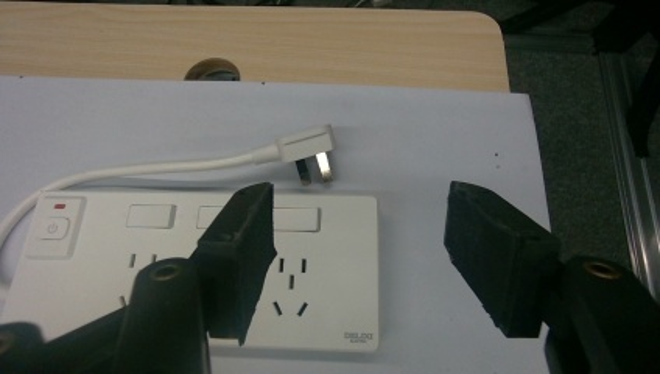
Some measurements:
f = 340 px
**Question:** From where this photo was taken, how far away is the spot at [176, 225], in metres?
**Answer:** 0.201 m

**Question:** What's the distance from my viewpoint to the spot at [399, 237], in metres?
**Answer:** 0.218 m

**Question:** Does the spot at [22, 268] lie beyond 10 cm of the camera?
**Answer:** yes

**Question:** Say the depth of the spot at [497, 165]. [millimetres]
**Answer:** 232 mm

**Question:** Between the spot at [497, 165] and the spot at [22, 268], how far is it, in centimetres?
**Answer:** 30.4 cm

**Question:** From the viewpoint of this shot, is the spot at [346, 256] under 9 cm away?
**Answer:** no

